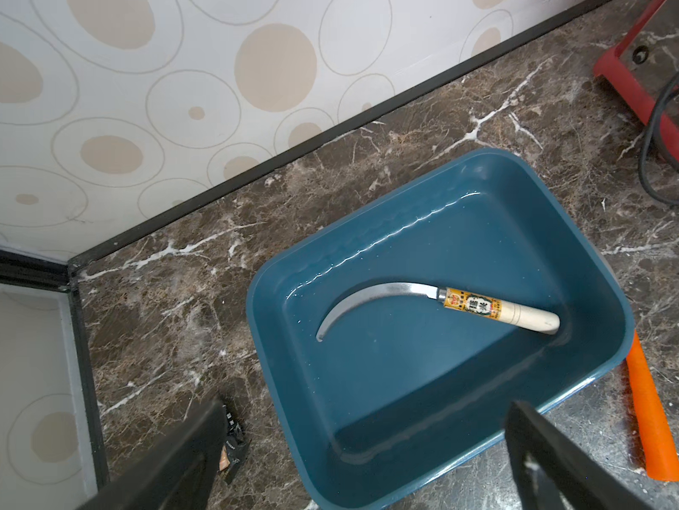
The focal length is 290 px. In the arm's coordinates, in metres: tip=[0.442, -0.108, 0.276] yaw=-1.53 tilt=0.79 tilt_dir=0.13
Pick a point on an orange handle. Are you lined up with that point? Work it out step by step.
Orange handle: at (664, 470)
Where the gripper would land, going straight down: (386, 370)
Gap right in the image ≈ 0.276 m
Gap up in the image ≈ -0.086 m
Image right, in the arm's axes = (cos(yaw), sin(yaw)) = (cos(-1.53), sin(-1.53)) = (0.041, -0.999)
Image up, in the arm's axes = (-sin(yaw), cos(yaw)) = (0.999, 0.041)
Move = gap right × image right + gap up × image up = 0.276 × (0.041, -0.999) + (-0.086) × (0.999, 0.041) = (-0.075, -0.279) m
Target = tip + move = (0.442, -0.108) + (-0.075, -0.279) = (0.367, -0.387) m
Length of the move = √((-0.075)² + (-0.279)²) = 0.289 m
Lined up (within 0.02 m)? 0.289 ≥ 0.02, so no
